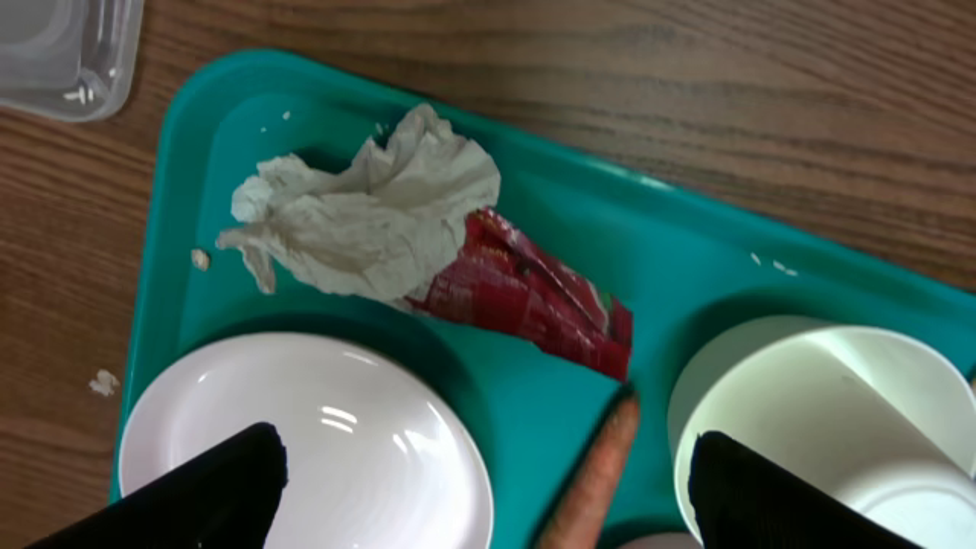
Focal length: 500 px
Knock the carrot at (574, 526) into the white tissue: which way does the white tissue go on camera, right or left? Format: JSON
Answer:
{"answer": "left"}
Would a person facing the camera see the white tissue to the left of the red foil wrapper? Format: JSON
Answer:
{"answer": "no"}
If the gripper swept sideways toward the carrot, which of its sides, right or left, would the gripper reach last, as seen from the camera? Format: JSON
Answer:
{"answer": "right"}
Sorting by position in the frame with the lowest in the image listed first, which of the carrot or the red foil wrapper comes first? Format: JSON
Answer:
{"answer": "the carrot"}
